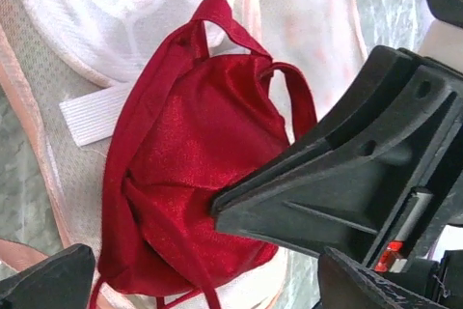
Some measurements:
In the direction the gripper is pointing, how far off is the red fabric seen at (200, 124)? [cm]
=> 8.9
